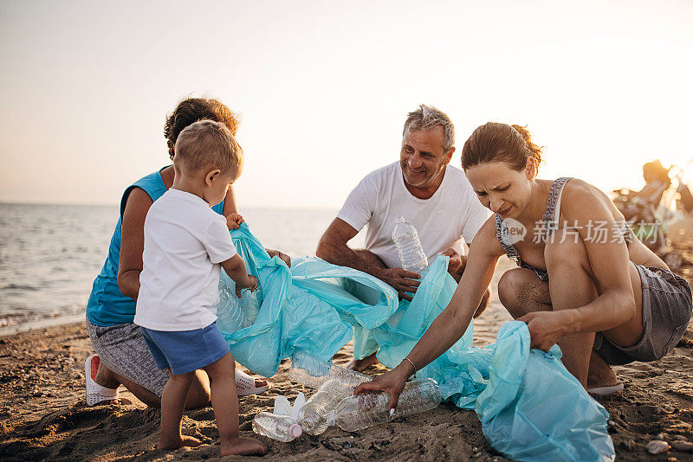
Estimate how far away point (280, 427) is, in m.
2.257
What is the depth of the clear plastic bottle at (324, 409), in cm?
252.1
